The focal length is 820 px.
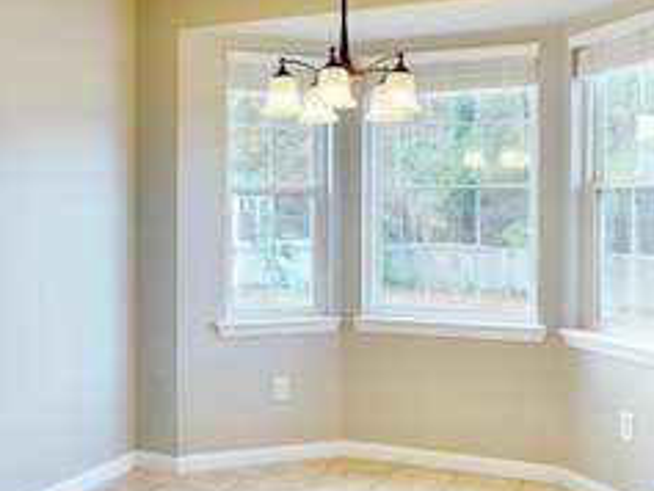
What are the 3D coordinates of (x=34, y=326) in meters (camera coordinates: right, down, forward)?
(-1.26, 0.35, 3.49)

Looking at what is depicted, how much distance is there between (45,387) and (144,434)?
2.40ft

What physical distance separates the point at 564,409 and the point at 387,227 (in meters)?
1.24

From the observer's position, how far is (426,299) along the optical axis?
424 cm

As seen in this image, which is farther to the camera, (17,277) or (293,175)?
(293,175)

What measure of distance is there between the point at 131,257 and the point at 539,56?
222cm

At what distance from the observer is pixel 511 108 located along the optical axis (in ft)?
13.2

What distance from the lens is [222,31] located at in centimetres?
401

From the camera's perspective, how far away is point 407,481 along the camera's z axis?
395cm

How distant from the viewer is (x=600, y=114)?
3.81 meters

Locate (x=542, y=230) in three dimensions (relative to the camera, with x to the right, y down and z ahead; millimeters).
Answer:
(1022, -76, 3941)

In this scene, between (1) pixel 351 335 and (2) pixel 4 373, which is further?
(1) pixel 351 335

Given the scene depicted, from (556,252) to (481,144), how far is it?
64 cm

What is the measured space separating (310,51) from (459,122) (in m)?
0.86

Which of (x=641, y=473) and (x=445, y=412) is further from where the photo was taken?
(x=445, y=412)

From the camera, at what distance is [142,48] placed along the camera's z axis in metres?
4.06

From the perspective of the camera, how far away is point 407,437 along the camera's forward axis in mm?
4218

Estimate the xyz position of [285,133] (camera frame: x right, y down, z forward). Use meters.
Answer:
(-0.22, -0.58, 4.25)

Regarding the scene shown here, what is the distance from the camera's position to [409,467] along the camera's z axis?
416cm

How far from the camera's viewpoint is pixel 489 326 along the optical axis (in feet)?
13.2

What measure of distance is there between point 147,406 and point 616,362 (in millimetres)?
2238
